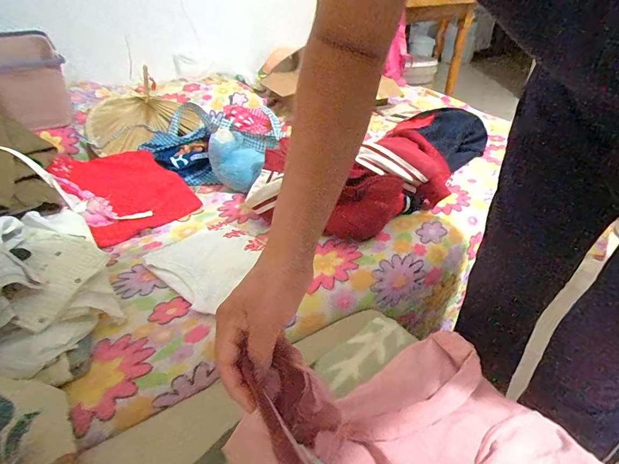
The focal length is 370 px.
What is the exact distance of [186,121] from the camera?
104.3cm

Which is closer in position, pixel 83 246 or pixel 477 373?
pixel 477 373

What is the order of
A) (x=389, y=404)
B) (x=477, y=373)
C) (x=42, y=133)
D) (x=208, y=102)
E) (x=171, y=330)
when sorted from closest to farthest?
(x=389, y=404) → (x=477, y=373) → (x=171, y=330) → (x=42, y=133) → (x=208, y=102)

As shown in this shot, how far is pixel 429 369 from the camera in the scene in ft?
1.61

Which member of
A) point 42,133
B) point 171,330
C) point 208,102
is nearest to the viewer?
point 171,330

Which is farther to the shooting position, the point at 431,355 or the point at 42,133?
the point at 42,133

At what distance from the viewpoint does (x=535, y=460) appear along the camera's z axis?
1.289 ft

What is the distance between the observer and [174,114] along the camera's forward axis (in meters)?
1.04

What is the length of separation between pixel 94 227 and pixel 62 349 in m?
0.31

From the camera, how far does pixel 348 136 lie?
36.0 cm

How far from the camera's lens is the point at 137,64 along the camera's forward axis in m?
1.14

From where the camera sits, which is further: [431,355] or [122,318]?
[122,318]

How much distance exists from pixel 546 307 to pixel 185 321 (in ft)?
1.74

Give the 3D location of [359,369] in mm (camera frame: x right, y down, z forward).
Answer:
(67, 185, 501)

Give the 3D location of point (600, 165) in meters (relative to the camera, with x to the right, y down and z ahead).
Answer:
(0.322, -0.074, 0.412)

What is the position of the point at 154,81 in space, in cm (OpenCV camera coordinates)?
(-47.7, -46.4, 114.7)

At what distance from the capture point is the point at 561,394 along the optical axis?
506mm

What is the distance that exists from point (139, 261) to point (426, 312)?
1.864 ft

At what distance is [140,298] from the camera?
0.61m

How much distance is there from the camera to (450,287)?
768 millimetres

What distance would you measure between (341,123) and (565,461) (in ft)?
1.36

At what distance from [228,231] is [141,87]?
68.1 cm

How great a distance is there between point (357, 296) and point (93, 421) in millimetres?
413
